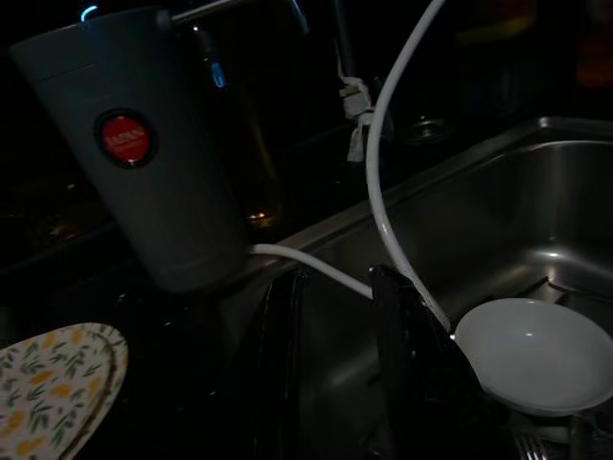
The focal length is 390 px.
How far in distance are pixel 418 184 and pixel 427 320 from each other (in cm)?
40.4

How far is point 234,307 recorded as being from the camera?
38.3cm

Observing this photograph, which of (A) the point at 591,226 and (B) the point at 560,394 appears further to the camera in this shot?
(A) the point at 591,226

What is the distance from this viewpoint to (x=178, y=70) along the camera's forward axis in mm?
321

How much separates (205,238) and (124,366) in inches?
5.04

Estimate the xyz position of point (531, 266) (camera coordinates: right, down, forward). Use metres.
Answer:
(0.310, 0.056, 0.548)

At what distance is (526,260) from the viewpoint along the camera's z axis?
0.55 m

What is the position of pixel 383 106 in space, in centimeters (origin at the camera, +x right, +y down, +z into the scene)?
(6.8, -11.3, 36.5)

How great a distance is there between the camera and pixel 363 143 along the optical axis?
18.42 inches

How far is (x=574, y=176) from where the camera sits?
0.49 meters

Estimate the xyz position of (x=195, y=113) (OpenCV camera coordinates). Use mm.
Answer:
(-101, -99, 341)

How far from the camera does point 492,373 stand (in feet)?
1.40

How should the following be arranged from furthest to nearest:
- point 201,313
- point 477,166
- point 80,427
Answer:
point 477,166 > point 201,313 > point 80,427

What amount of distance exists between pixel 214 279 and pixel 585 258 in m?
0.48

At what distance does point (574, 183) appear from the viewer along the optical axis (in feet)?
1.62

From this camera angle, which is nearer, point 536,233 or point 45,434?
point 45,434

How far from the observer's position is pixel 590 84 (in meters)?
0.53

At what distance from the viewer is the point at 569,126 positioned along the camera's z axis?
1.638 feet

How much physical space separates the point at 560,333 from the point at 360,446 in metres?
0.26

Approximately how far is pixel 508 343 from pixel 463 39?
0.40m

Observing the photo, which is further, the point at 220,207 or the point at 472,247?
the point at 472,247

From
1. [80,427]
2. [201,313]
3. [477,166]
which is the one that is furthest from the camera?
[477,166]

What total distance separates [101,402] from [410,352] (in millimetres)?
287
